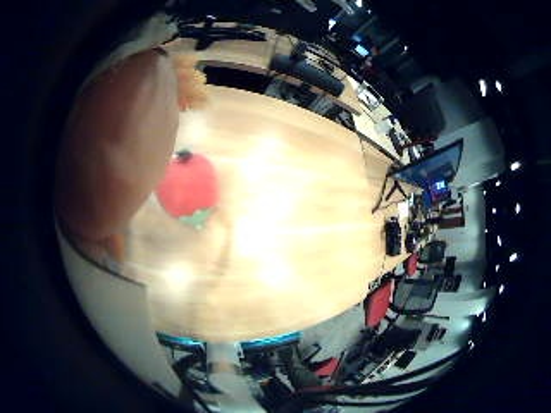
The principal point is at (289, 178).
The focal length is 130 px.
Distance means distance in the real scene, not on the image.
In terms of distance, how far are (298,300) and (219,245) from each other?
0.846 ft

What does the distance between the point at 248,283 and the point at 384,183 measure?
0.824 metres

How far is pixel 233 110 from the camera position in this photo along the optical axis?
1.069ft

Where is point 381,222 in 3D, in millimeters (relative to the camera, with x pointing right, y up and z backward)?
(494, -177, -574)

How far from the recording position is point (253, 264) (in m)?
0.267

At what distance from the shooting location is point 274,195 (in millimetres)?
324

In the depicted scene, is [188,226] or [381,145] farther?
[381,145]

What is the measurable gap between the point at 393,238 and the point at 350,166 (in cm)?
46.8

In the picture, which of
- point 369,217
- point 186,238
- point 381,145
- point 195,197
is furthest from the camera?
point 381,145

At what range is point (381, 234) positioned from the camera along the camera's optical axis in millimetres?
558

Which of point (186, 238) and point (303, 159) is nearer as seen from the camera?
point (186, 238)

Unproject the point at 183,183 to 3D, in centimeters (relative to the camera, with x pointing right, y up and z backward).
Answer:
(-16.4, 0.9, -17.1)

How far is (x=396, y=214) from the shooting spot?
0.671m

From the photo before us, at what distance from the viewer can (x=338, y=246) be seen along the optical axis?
0.370 meters

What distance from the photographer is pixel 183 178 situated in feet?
0.560

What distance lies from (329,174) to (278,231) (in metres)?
0.246

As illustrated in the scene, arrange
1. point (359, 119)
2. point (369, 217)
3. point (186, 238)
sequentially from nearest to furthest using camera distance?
point (186, 238)
point (369, 217)
point (359, 119)

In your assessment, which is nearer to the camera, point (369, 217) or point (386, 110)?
point (369, 217)

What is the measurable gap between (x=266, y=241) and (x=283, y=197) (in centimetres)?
11.8

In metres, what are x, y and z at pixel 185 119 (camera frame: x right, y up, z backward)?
(-0.276, 0.188, -0.264)

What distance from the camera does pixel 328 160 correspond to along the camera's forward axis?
42.4 cm

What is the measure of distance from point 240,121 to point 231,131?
0.146ft

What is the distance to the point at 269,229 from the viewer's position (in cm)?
30.0
